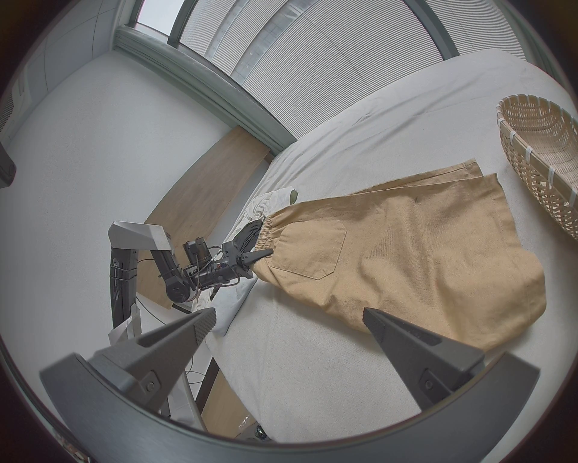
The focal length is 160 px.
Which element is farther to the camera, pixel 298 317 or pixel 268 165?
pixel 268 165

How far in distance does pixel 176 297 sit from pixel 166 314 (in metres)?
0.723

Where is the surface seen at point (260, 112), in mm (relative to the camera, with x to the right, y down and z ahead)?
(-221, -973, 1071)

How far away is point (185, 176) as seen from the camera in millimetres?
913

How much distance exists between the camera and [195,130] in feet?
3.415

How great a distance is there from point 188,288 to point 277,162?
3.575 ft

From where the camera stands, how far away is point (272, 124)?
114.8 cm

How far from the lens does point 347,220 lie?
283 mm

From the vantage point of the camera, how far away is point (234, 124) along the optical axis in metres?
1.214

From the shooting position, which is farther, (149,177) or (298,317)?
(149,177)

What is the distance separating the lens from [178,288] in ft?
0.997

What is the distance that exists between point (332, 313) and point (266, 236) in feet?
0.794

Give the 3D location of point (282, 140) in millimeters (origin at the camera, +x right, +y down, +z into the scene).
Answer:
(-48, -809, 1260)

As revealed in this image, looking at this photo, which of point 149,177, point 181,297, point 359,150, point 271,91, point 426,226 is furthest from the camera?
point 271,91

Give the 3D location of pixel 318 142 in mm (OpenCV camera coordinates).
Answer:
(161, -465, 739)

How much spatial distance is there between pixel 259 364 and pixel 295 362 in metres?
0.094

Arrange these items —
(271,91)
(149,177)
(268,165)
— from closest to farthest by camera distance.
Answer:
1. (149,177)
2. (271,91)
3. (268,165)

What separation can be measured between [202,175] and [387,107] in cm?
113.4

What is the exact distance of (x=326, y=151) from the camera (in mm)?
591

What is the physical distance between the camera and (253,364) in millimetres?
260

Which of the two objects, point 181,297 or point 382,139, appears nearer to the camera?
point 181,297

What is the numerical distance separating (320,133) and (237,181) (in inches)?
27.18

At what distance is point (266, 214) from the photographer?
61.0 centimetres
